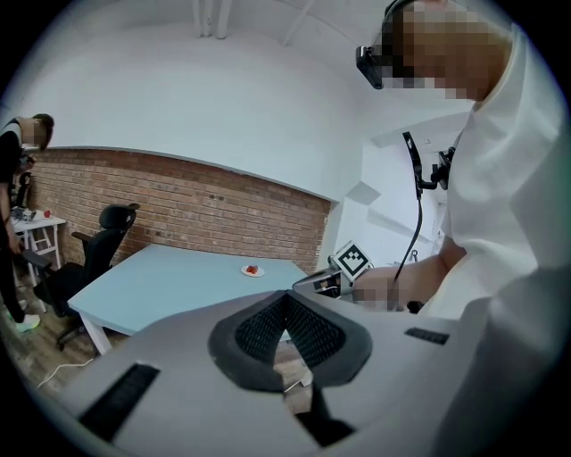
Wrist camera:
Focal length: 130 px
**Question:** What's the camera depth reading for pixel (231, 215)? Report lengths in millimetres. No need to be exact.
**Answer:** I'd estimate 1007 mm.

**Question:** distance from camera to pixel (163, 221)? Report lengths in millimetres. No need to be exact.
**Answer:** I'd say 802 mm.

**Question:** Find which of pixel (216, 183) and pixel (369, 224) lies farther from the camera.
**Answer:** I think pixel (369, 224).

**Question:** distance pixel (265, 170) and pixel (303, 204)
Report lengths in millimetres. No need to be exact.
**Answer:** Looks like 497 mm.

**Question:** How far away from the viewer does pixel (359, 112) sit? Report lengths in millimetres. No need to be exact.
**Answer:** 1199 mm or so.

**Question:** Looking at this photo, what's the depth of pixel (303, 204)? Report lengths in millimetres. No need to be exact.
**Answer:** Depth: 1251 mm.

